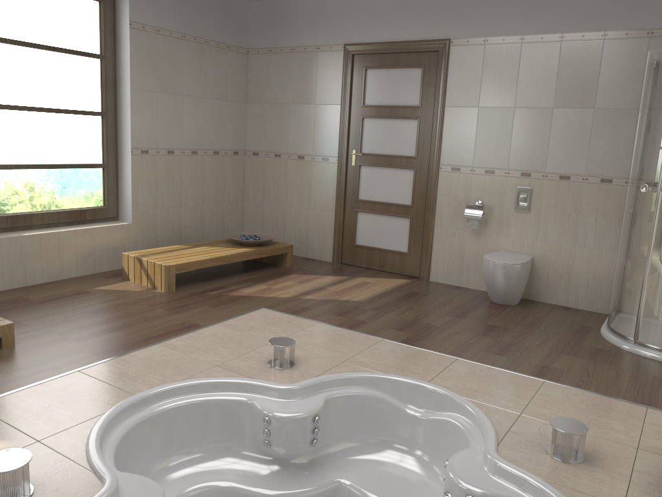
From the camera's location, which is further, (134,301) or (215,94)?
(215,94)

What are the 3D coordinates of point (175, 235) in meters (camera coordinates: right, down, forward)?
(-1.53, -0.12, 5.64)

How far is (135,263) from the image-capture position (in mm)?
4679

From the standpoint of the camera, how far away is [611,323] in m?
3.95

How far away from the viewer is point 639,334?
12.0 feet

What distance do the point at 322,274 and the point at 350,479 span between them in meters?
2.66

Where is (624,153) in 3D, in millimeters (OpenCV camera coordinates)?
(2205, -716, 4302)

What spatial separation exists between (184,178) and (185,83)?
35.5 inches

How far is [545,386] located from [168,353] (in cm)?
209

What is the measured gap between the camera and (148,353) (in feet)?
10.6

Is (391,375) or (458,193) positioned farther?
(458,193)

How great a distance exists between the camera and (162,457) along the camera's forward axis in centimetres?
275

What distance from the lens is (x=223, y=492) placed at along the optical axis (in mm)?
2725

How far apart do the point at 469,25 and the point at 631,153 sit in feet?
5.48

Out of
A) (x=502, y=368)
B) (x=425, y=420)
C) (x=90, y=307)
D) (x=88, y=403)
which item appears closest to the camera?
(x=88, y=403)

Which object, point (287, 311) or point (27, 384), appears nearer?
point (27, 384)

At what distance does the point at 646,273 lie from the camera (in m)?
3.60

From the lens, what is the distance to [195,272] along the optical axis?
5.14 meters

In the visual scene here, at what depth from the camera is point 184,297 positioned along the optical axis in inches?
172

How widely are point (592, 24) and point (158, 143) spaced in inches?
148

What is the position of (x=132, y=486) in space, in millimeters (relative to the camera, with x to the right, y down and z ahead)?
(-729, 874, 2109)

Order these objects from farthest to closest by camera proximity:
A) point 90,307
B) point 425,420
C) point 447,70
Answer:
point 447,70 > point 90,307 > point 425,420

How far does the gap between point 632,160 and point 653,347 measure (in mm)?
1225
